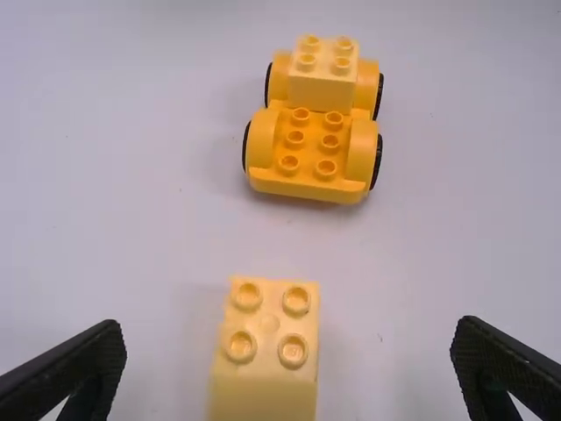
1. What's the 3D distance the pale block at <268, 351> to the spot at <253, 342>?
0.5 centimeters
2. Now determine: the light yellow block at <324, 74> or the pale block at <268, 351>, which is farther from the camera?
The light yellow block
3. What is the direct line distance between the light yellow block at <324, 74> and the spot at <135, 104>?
11.8 centimeters
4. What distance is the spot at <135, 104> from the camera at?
20.3 centimeters
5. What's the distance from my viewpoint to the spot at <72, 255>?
14.6 centimeters
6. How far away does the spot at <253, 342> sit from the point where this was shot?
10.0 centimeters
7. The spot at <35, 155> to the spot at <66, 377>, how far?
15.4 centimeters
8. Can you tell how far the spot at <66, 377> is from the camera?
7.1 centimeters
